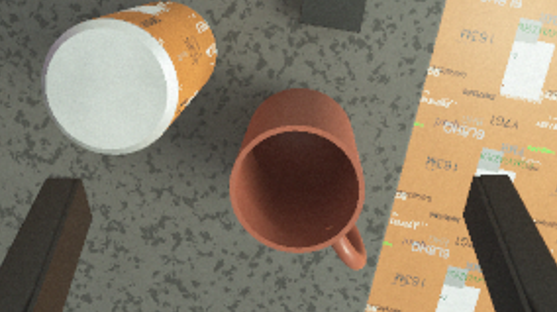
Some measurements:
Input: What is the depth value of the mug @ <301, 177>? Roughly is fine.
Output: 0.41 m.
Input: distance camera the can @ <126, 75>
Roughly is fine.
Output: 0.27 m.
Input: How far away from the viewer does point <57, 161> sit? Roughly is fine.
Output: 0.42 m.
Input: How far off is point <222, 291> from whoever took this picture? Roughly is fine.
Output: 0.44 m.
